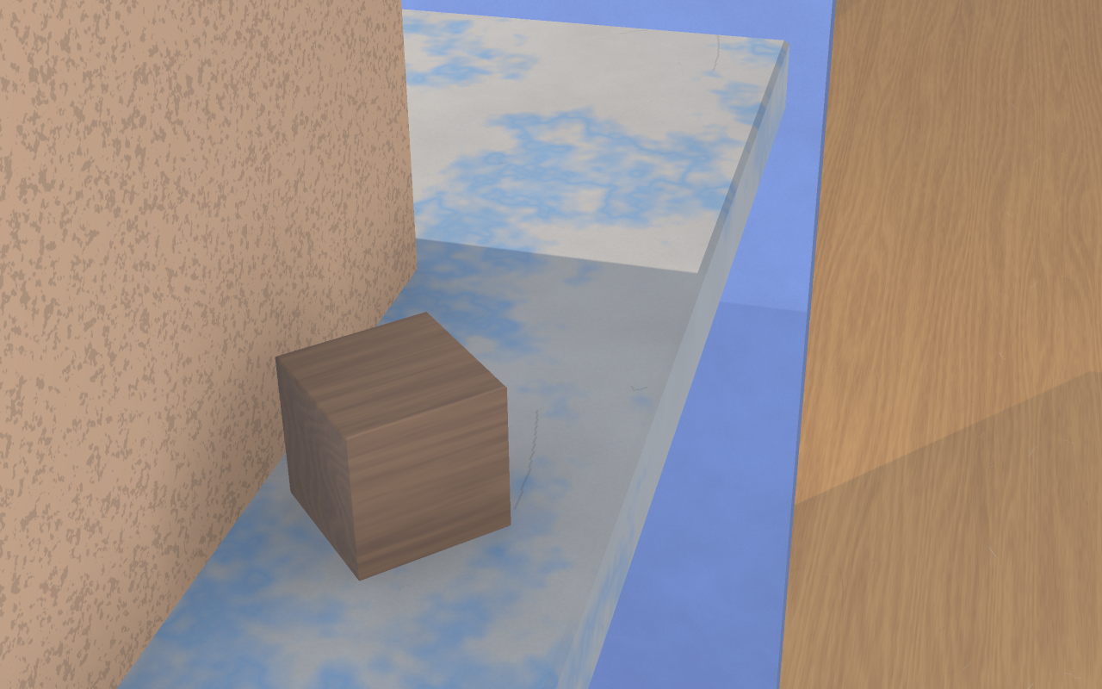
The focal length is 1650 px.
I need to know which of the surface at column 1100, row 368 and the cube @ column 395, row 443 is farther from the camera. Answer: surface at column 1100, row 368
Is the surface at column 394, row 92 nearer to the camera than the surface at column 184, row 504, or the other way round? Answer: surface at column 184, row 504
depth of the surface at column 461, row 629
In m, please. Digits only. Answer: 0.345
From where the camera stands, is the surface at column 725, row 79 or the surface at column 642, row 664 closer? Answer: surface at column 725, row 79
Tell me the distance between the cube @ column 395, row 443 and the surface at column 642, row 664. In m, please. Digits only. Answer: 0.573
Is the surface at column 1058, row 368 in excess of 1 meter from the lens? Reply YES or NO. Answer: YES
